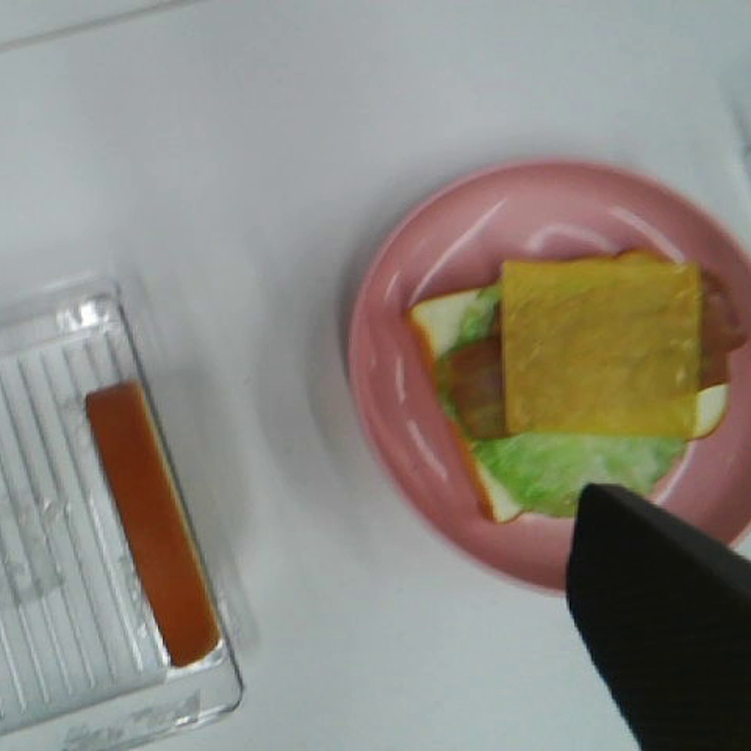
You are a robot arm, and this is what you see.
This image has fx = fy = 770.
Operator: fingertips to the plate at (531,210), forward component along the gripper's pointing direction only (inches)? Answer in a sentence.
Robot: Moving straight along its axis, the tool tip reaches the level of the plate at (531,210) after 11.2 in.
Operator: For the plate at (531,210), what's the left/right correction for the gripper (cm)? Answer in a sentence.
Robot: In the left-right direction, the plate at (531,210) is displaced from the claw by 13.7 cm right.
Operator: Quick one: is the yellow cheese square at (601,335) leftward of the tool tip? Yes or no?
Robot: no
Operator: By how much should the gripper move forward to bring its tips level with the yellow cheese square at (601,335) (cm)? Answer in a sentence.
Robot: In the pointing direction, the distance still to close between the jaws and the yellow cheese square at (601,335) is 22.6 cm.
